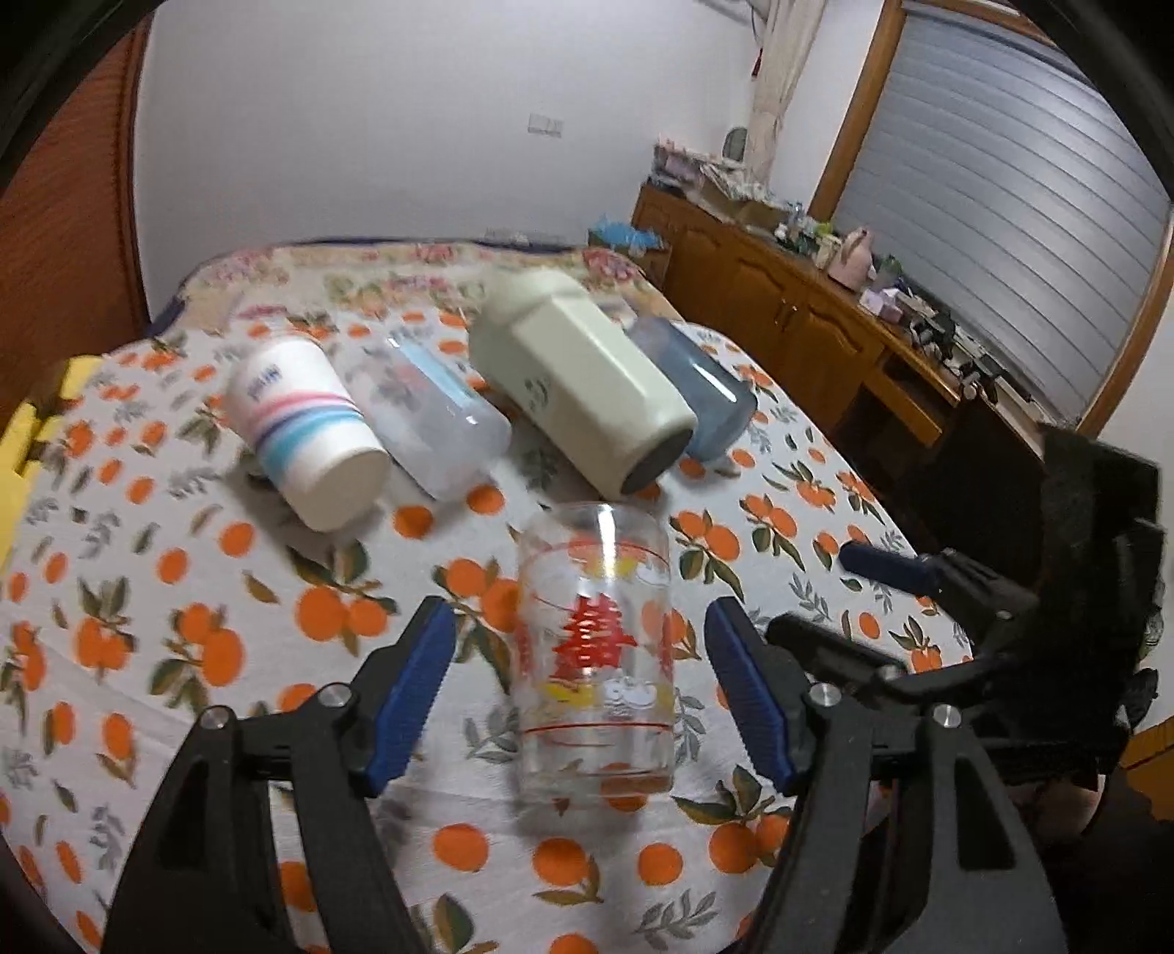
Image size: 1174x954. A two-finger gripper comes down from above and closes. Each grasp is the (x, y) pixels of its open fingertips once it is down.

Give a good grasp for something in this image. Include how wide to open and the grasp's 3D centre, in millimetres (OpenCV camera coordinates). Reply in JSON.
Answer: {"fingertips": [[215, 438], [338, 364]], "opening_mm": 87, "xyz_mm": [-162, -48, 198]}

